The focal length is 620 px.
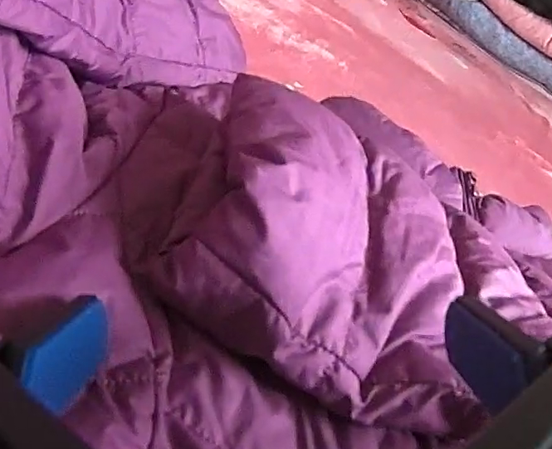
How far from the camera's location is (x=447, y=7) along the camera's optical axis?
121.3cm

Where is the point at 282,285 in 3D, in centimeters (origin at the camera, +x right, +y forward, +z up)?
(0.2, 16.3, -1.6)

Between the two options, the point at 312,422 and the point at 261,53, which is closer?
the point at 312,422

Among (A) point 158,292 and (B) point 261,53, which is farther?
(B) point 261,53

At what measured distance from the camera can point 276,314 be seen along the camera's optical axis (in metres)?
0.16

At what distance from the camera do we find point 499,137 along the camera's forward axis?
2.394 feet

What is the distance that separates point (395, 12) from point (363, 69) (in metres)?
0.46

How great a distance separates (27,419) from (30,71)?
0.503ft

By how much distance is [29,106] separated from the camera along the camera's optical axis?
0.603ft

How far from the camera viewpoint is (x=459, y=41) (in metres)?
1.14

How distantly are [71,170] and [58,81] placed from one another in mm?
40

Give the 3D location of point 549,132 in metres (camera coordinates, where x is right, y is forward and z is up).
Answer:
(0.435, 0.912, 0.139)

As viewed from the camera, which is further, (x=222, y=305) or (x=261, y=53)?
(x=261, y=53)

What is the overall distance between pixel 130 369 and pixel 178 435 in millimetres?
21

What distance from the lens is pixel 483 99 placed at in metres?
0.86

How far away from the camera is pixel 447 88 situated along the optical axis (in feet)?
2.59

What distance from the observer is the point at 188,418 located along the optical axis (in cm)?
15.8

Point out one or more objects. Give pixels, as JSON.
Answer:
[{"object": "pink bed", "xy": [365, 10]}]
